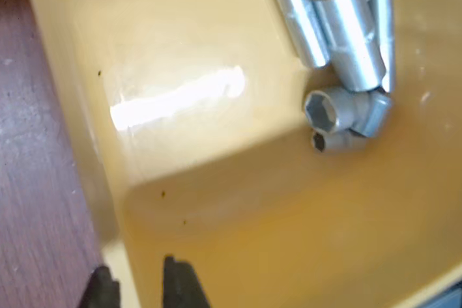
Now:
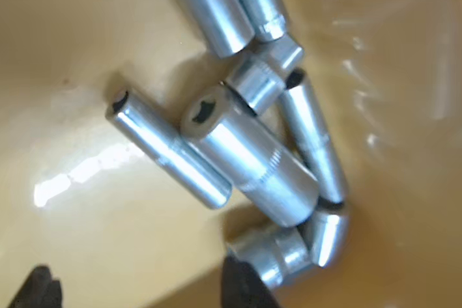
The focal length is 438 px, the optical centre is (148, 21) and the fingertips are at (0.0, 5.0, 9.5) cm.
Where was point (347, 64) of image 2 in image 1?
out of view
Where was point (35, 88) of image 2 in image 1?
out of view
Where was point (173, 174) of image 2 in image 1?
[291, 28]
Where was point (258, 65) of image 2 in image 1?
out of view
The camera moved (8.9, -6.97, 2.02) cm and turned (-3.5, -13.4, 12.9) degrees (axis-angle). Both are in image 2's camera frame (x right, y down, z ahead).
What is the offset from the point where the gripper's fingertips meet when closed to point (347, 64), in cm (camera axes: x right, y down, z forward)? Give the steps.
In image 1: out of view, so can't triangulate
Depth ≈ 13.5 cm
Right of the camera = (x − centre x) × depth / focal length = (347 − 148) × 13.5 / 438 = 6.1 cm
Down from the camera = (y − centre y) × depth / focal length = (64 − 21) × 13.5 / 438 = 1.3 cm
Offset = (right, down, depth) − fingertips = (6.1, 1.3, 13.5) − (0.0, 5.0, 9.5) = (6.1, -3.7, 4.0) cm
Between the fingers? no
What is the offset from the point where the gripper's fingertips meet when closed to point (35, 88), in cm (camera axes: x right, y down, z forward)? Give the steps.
In image 1: out of view, so can't triangulate
Depth ≈ 13.5 cm
Right of the camera = (x − centre x) × depth / focal length = (35 − 148) × 13.5 / 438 = -3.5 cm
Down from the camera = (y − centre y) × depth / focal length = (88 − 21) × 13.5 / 438 = 2.1 cm
Offset = (right, down, depth) − fingertips = (-3.5, 2.1, 13.5) − (0.0, 5.0, 9.5) = (-3.5, -2.9, 4.0) cm
Between the fingers? no
